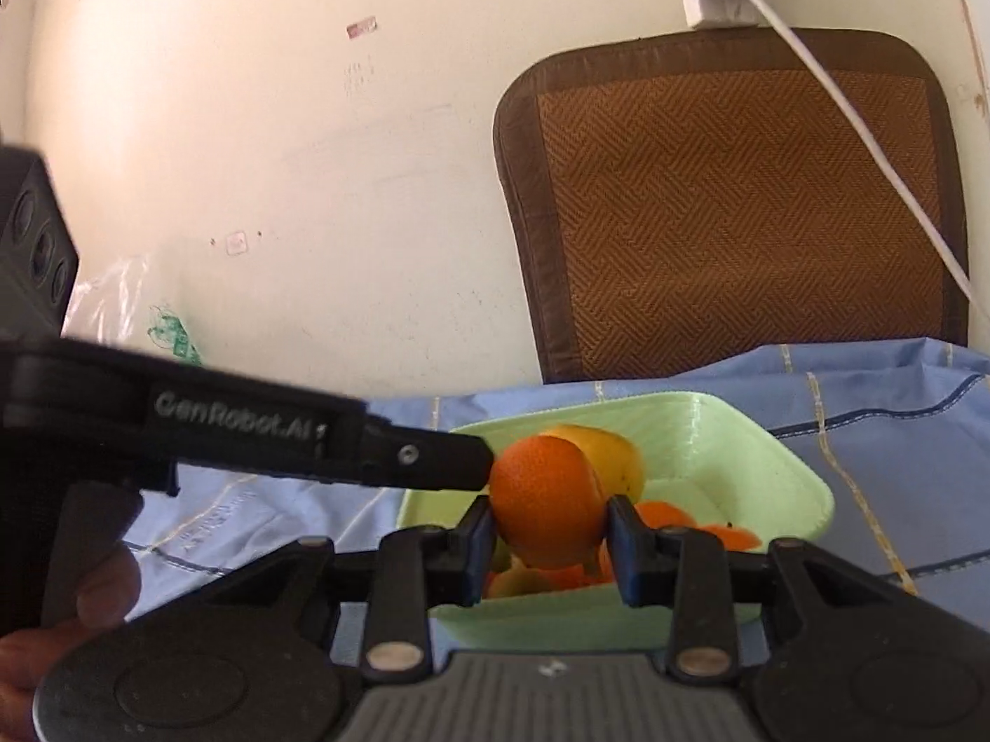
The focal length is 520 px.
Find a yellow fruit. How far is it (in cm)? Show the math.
Location: (616, 460)
Edges: (573, 424), (642, 492)
Apparent size = √((642 - 573)² + (492 - 424)²) = 97 px
Actual size ≈ 4.8 cm
Distance from the camera = focal length · actual size / apparent size = 520 · 4.8 / 97 = 25.7 cm
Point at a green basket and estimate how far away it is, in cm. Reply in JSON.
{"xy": [714, 464], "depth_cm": 28.6}
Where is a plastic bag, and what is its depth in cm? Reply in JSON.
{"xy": [122, 308], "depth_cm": 48.4}
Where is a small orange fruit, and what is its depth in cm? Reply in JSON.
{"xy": [546, 495], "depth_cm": 13.2}
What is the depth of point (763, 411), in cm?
34.9
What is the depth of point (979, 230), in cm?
33.0
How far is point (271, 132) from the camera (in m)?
0.431
